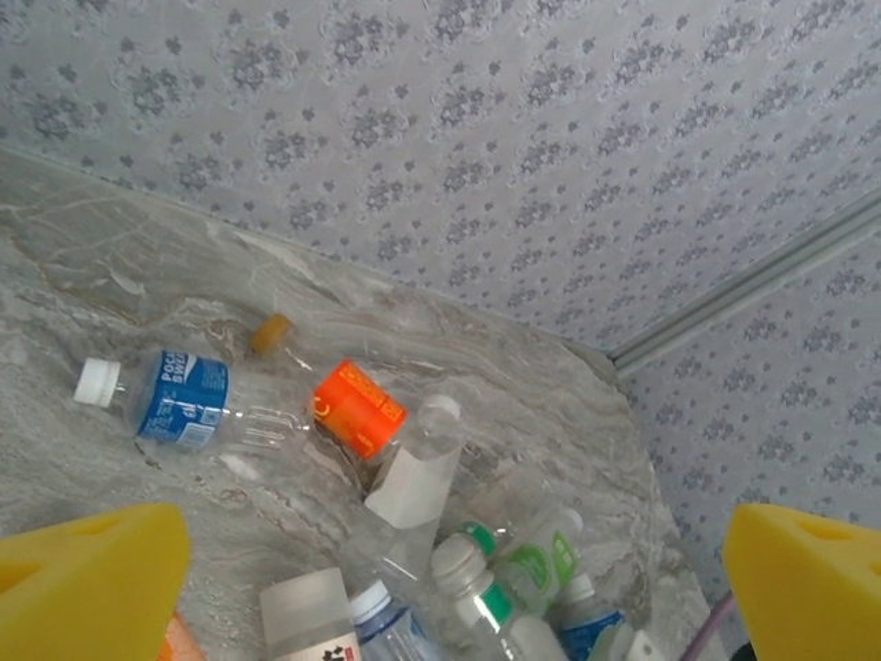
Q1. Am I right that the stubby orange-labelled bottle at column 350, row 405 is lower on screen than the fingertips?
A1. No.

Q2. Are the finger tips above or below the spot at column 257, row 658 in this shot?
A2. The finger tips appear above the spot at column 257, row 658 in the shot.

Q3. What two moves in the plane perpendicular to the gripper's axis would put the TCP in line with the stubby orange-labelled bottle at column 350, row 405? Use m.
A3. To center the stubby orange-labelled bottle at column 350, row 405 on the tool axis, the gripper moves 0.088 m to the left and 0.186 m down.

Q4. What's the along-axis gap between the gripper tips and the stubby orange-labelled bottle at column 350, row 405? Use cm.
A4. The forward offset of the stubby orange-labelled bottle at column 350, row 405 from the gripper's fingertips along the approach axis is 32.2 cm.

